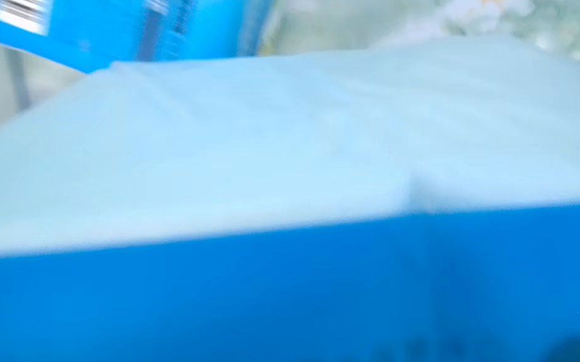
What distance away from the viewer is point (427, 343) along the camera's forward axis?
0.181ft

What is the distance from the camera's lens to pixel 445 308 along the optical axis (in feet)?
0.182

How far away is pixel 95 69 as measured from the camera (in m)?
0.134

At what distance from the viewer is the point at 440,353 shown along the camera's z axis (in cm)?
5.5

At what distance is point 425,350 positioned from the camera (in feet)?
0.181

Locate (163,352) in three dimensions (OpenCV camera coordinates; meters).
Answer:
(-0.015, 0.019, 0.055)

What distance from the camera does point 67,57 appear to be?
13.5 cm

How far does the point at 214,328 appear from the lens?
0.056 m

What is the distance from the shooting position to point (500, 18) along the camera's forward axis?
0.609ft

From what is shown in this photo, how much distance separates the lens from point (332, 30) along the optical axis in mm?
194
